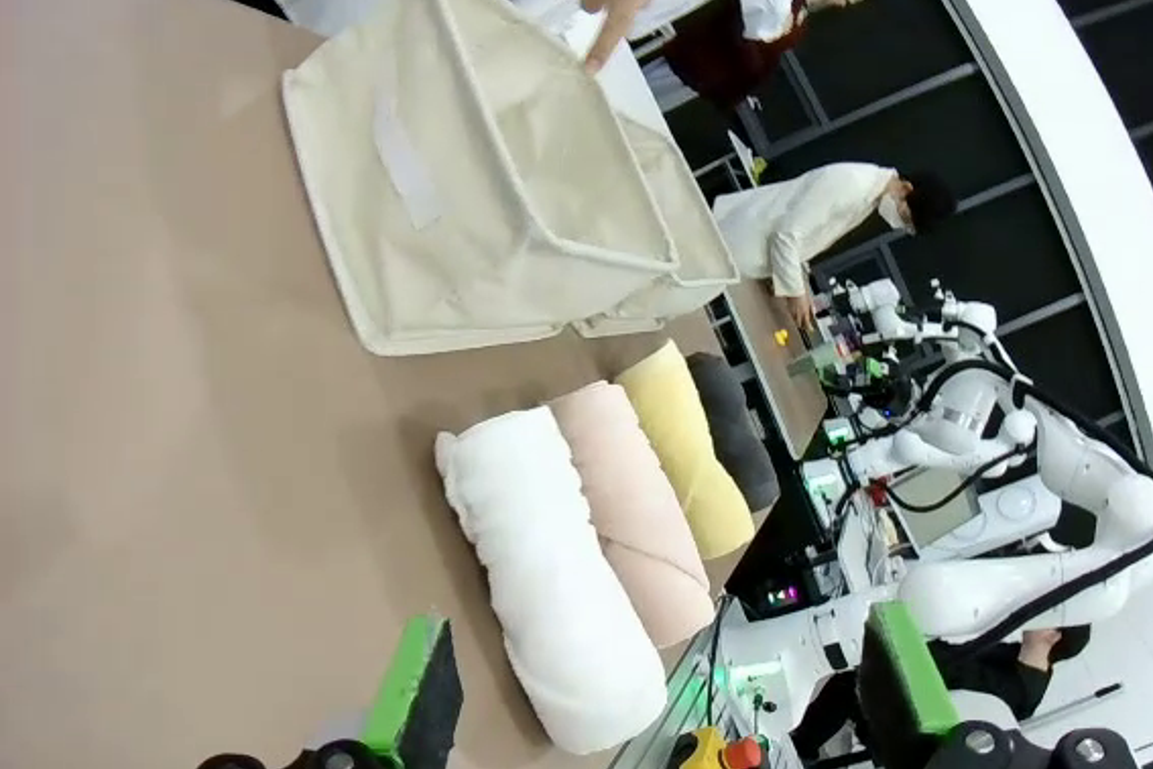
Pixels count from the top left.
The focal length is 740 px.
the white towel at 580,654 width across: 7.2 cm.
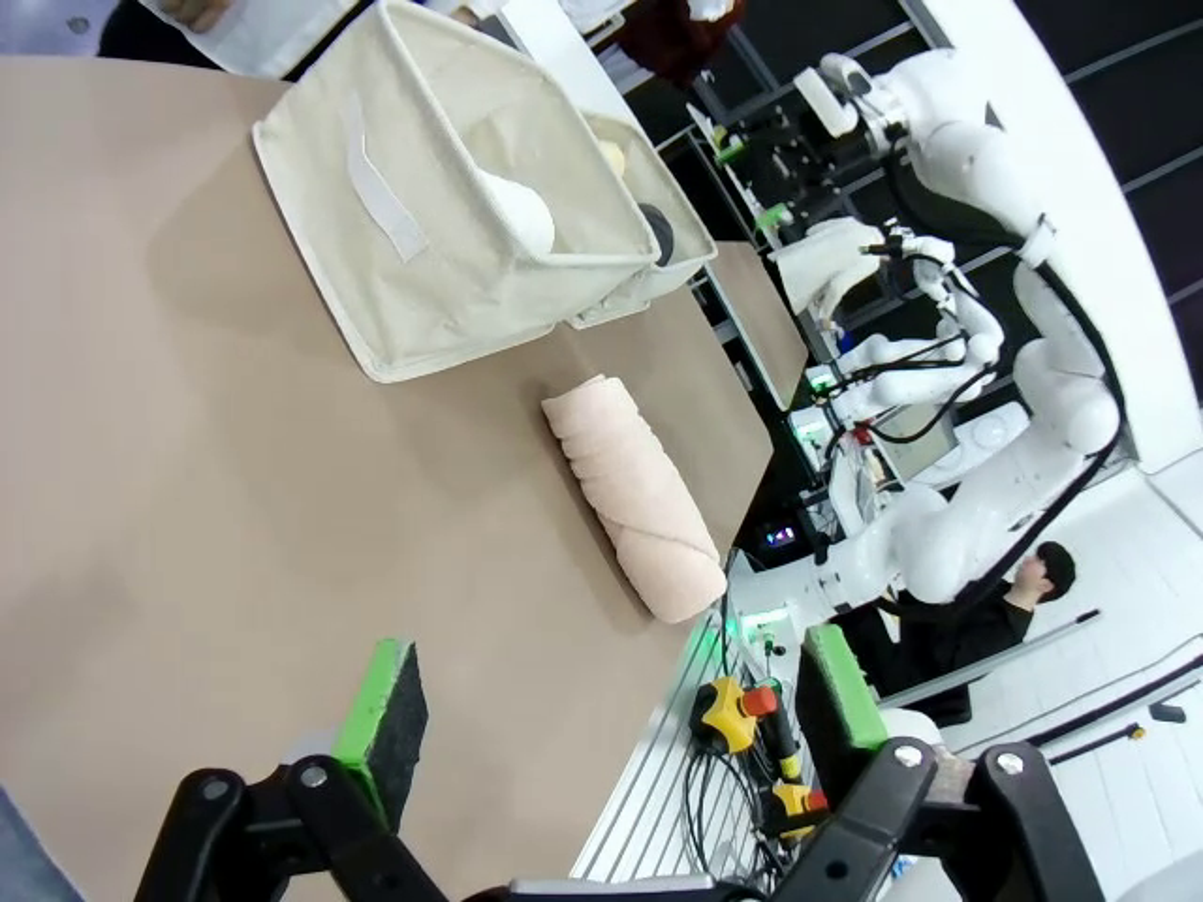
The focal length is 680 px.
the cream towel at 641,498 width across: 7.3 cm.
